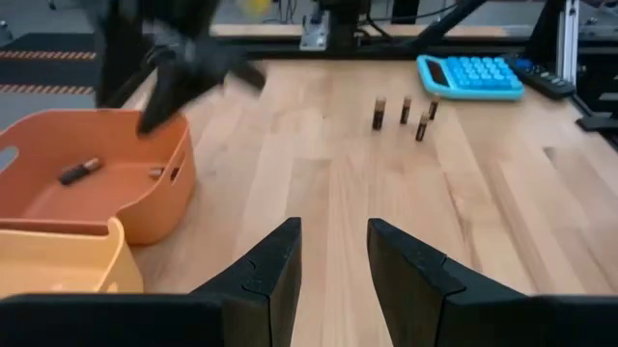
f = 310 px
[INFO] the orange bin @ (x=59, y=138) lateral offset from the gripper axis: Left 31.4 cm.
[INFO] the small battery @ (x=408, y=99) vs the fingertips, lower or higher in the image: Higher.
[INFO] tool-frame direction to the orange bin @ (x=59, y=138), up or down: Down.
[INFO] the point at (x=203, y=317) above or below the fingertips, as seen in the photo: Below.
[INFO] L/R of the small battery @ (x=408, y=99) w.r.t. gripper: Right.
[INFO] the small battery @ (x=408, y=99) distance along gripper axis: 36.1 cm.
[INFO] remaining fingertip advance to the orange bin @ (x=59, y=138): 26.7 cm.
